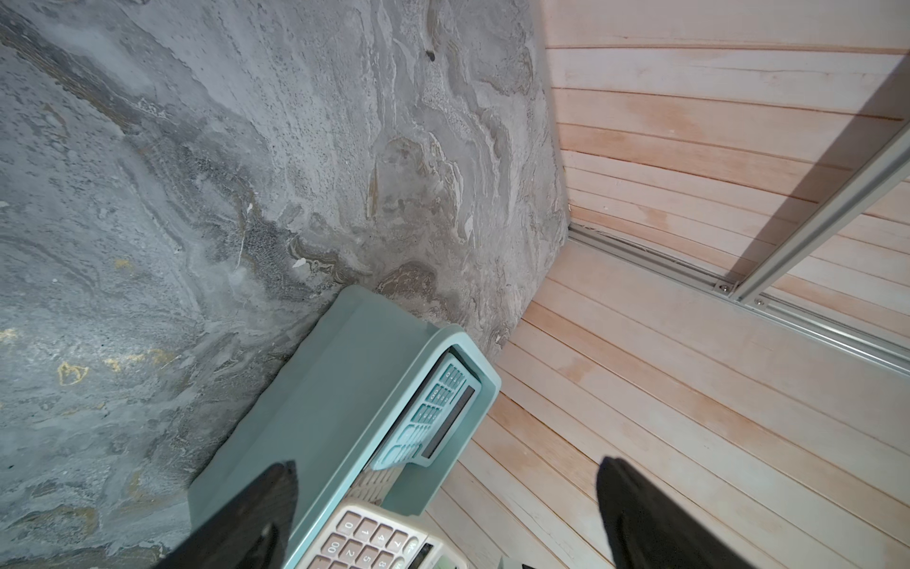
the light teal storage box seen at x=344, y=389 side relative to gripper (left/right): Left
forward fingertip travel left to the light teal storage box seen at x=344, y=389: 0.14 m
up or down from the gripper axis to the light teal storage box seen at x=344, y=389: Down
